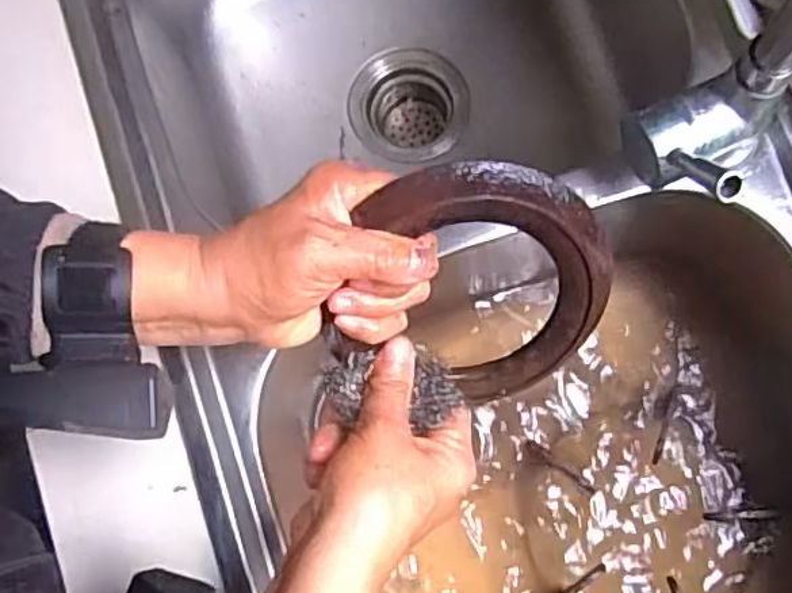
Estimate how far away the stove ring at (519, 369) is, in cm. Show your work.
Opposite edges: (327, 322), (599, 322)
Actual size ≈ 14.0 cm
Size in the image = 599 − 327 = 272 px
Focal length ≈ 770 px
Depth = focal length × actual size ÷ size in the image = 770 × 14.0 ÷ 272 = 39.6 cm
